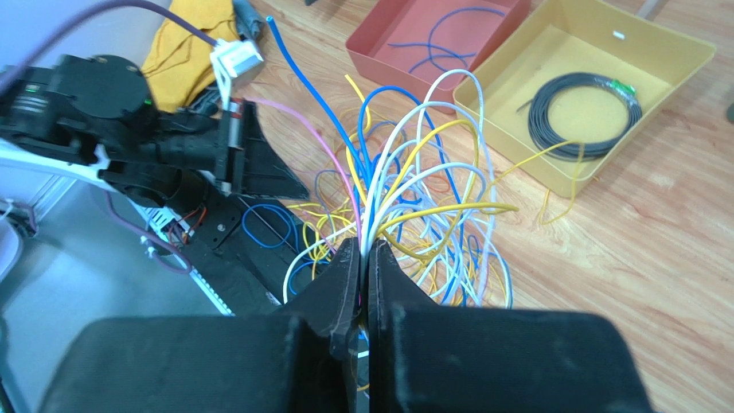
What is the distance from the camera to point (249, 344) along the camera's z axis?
3.3 cm

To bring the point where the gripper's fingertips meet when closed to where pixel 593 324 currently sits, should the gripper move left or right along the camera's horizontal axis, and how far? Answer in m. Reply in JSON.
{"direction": "right", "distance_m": 0.022}

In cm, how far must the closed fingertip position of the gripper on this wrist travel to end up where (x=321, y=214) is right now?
37.2

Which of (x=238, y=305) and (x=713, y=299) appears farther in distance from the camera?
(x=238, y=305)

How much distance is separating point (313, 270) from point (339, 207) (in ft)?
0.300

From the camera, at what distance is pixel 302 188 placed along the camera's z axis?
1.390ft

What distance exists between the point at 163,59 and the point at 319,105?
0.317 m

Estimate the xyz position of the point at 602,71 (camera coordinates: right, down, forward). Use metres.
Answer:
(0.305, -0.170, 0.466)

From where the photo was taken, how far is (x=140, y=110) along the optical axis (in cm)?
29.9

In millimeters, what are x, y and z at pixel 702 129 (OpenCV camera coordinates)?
(382, -85, 412)

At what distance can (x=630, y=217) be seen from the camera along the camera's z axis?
405 millimetres

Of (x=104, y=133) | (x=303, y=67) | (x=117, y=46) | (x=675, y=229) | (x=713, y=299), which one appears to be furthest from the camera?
(x=117, y=46)

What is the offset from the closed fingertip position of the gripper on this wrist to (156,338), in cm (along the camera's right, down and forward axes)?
(-1.8, -0.5, -11.6)

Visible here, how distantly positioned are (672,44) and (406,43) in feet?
1.075

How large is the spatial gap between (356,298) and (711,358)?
0.430m

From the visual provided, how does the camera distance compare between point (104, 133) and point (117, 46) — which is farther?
point (117, 46)

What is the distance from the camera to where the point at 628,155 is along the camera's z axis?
0.426 metres

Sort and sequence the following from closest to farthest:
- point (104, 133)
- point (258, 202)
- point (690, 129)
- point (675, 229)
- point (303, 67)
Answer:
1. point (104, 133)
2. point (675, 229)
3. point (690, 129)
4. point (258, 202)
5. point (303, 67)

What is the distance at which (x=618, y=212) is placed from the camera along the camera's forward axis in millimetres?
410

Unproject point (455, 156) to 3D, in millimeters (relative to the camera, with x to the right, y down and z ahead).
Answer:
(123, -65, 487)

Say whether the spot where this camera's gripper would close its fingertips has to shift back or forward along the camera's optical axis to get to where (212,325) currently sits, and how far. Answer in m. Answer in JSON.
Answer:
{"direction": "back", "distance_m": 0.116}

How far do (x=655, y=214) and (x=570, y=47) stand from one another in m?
0.242

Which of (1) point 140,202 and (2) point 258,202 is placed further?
(2) point 258,202

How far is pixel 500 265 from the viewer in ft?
1.403

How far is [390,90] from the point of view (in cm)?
55.1

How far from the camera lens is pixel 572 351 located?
3.2 cm

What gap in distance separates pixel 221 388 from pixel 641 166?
1.683 feet
